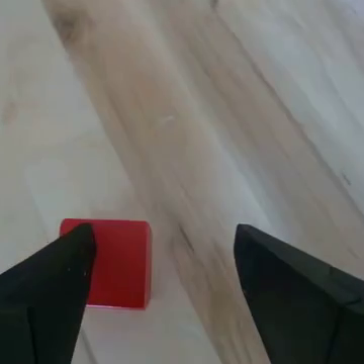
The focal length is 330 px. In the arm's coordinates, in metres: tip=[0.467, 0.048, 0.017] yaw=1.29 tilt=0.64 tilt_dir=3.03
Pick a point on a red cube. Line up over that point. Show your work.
Red cube: at (107, 264)
Where the gripper would land: (167, 243)
Error right in the image ≈ -0.019 m
Error up in the image ≈ -0.007 m
Image right, in the arm's axes = (cos(yaw), sin(yaw)) = (cos(1.29), sin(1.29)) = (0.277, 0.961)
Image up, in the arm's axes = (-sin(yaw), cos(yaw)) = (-0.961, 0.277)
Move = error right · image right + error up · image up = -0.019 · (0.277, 0.961) + (-0.007) · (-0.961, 0.277) = (0.001, -0.020) m
Target = tip + move = (0.467, 0.048) + (0.001, -0.020) = (0.468, 0.028) m
Distance to move = √(0.001² + (-0.020)²) = 0.02002 m
Lined up already (within 0.02 m)? 0.02002 ≥ 0.02, so no
